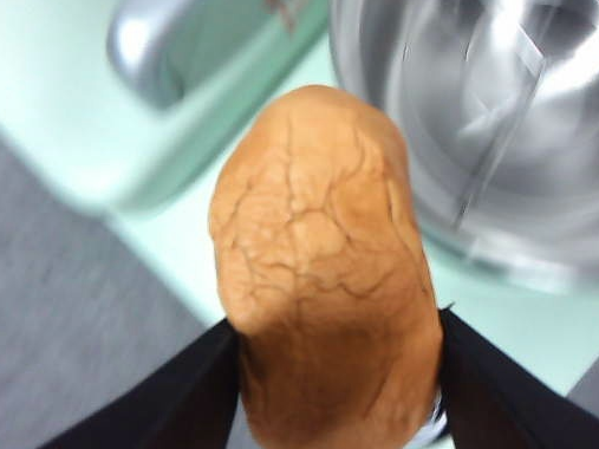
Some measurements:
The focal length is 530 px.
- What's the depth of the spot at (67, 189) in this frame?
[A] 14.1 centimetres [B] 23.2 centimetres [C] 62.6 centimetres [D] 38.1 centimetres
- [B]
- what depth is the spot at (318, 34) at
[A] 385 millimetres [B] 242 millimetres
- [B]
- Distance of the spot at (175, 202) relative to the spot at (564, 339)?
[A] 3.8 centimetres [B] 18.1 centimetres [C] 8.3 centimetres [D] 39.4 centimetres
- [B]
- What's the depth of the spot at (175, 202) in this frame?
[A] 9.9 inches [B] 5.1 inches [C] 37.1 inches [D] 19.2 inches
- [A]
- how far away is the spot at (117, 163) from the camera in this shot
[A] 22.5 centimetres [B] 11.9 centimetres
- [A]
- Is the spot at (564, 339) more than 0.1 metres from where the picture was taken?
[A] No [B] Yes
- [B]
